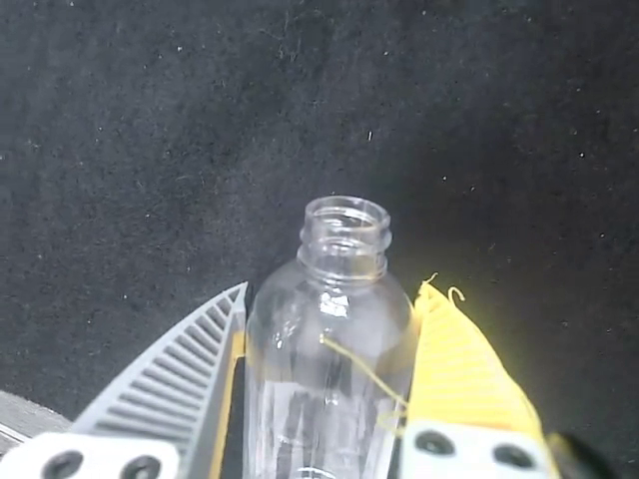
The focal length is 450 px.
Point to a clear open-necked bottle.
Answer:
[337,339]

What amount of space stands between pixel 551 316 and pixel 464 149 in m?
0.08

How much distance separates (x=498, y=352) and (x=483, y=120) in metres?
0.10

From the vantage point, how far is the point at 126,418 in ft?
0.27

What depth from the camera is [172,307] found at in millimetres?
191

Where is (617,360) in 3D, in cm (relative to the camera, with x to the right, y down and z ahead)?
(13.0, 5.3, 19.1)

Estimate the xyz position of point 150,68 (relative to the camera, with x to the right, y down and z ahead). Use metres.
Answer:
(-0.055, -0.058, 0.159)

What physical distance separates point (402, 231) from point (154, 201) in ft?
0.32

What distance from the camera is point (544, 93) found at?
0.511ft

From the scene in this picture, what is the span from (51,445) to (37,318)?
14.7 cm

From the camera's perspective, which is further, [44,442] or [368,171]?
[368,171]

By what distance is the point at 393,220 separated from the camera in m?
0.17

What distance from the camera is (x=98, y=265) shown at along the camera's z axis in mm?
187

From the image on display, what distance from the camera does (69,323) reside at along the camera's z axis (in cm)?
19.7

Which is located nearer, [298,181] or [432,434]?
[432,434]

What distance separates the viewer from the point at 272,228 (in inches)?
6.96

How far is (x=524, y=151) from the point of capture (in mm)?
163
